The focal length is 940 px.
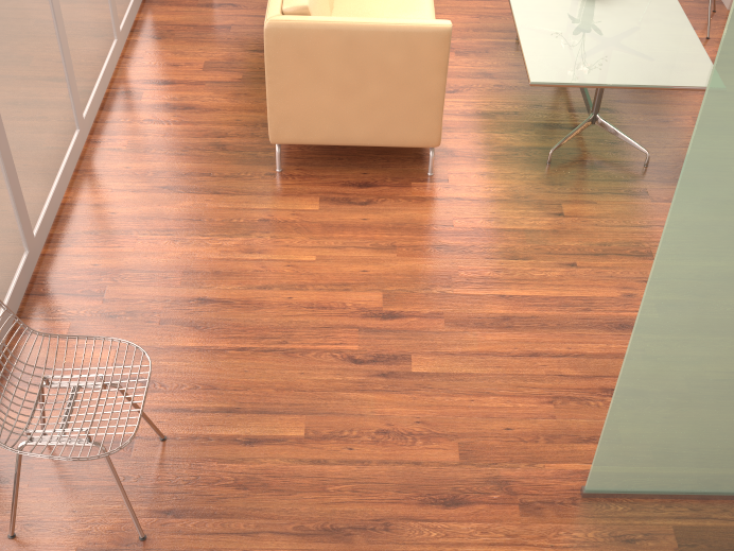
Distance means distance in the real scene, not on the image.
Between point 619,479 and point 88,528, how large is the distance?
6.12 feet

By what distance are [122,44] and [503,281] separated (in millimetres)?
2983

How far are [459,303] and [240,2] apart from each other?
3.27m

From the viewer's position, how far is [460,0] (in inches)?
260

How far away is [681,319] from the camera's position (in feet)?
9.13

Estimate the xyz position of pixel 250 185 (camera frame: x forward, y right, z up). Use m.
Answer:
(4.80, -0.58, 0.45)

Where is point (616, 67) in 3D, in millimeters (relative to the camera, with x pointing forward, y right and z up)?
(4671, 1216, 1003)

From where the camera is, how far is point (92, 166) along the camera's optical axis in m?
4.90

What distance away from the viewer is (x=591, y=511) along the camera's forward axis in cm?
327

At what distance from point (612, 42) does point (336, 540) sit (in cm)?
302

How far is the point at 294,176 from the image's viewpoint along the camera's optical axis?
487cm

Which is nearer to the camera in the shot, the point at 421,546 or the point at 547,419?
the point at 421,546

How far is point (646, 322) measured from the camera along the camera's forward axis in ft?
9.15

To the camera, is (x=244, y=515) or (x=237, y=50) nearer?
(x=244, y=515)

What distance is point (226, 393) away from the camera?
367 cm

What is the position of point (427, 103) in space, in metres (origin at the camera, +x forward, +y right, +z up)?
(4.66, 0.30, 0.83)

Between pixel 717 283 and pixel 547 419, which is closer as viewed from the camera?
pixel 717 283

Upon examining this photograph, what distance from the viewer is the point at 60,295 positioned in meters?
4.10

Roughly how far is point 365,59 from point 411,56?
0.21 m

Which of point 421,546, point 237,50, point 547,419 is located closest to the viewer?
point 421,546

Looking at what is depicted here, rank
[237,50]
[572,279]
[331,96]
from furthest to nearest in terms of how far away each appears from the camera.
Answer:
[237,50] → [331,96] → [572,279]

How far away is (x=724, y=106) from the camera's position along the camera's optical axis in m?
2.35

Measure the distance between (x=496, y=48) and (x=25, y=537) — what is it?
4228 mm
